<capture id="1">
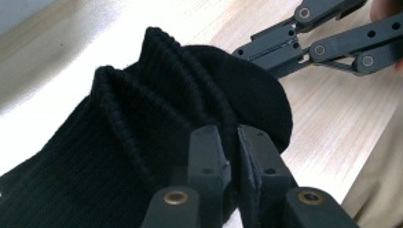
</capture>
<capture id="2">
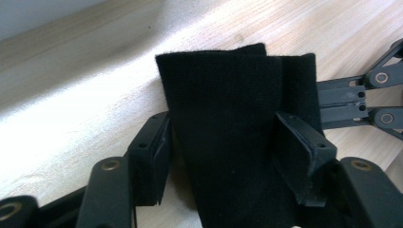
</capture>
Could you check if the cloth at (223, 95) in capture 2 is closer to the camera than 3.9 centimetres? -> No.
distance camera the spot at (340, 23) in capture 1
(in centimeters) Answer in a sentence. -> Measured from the camera, the spot at (340, 23) in capture 1 is 22.0 centimetres away.
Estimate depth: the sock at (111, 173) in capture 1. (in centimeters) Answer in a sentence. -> From where the picture was taken, the sock at (111, 173) in capture 1 is about 10.4 centimetres away.
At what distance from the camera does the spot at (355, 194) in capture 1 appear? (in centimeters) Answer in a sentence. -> The spot at (355, 194) in capture 1 has a depth from the camera of 29.2 centimetres.
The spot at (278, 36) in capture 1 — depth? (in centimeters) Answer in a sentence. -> The depth at the spot at (278, 36) in capture 1 is 14.0 centimetres.
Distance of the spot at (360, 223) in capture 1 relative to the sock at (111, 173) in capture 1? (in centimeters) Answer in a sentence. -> distance from the sock at (111, 173) in capture 1 to the spot at (360, 223) in capture 1 is roughly 27.6 centimetres
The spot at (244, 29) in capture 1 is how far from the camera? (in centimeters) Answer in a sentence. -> As far as I can tell, the spot at (244, 29) in capture 1 is 19.3 centimetres from the camera.
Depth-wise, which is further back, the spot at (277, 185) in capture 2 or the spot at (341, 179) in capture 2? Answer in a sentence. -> Seen from the camera, of the spot at (277, 185) in capture 2 and the spot at (341, 179) in capture 2 the further one is the spot at (277, 185) in capture 2.
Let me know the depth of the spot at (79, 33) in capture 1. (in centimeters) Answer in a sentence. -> Looking through the camera, the spot at (79, 33) in capture 1 is about 15.7 centimetres away.
